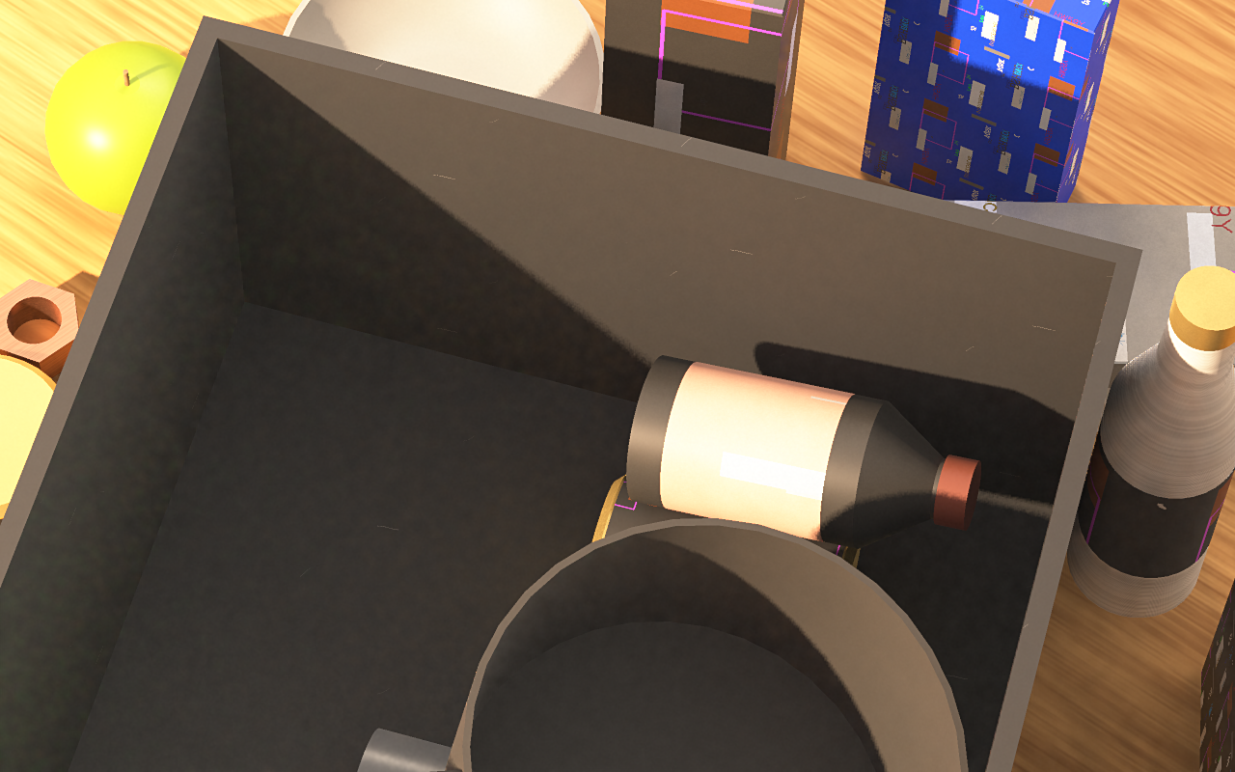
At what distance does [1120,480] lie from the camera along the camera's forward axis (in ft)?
5.68

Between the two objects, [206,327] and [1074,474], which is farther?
[206,327]

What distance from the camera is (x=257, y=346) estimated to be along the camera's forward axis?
1878mm

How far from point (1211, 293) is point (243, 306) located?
0.48m

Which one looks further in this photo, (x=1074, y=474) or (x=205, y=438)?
(x=205, y=438)

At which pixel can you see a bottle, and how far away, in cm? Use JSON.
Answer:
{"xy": [789, 456], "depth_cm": 170.6}

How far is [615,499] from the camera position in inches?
69.39

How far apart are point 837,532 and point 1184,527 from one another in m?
0.15

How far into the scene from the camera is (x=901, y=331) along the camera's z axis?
1.75 meters

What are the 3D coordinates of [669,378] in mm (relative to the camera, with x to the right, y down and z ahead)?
(22, -3, 1729)

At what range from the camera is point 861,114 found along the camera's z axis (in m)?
1.95

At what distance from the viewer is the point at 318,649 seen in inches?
71.03

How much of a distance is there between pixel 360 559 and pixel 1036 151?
357 millimetres

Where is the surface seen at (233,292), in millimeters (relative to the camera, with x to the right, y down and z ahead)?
(-174, -42, 1859)

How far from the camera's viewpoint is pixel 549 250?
1.77 meters

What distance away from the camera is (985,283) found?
5.574ft

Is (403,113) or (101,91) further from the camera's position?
(101,91)

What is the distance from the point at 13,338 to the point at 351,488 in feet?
0.55
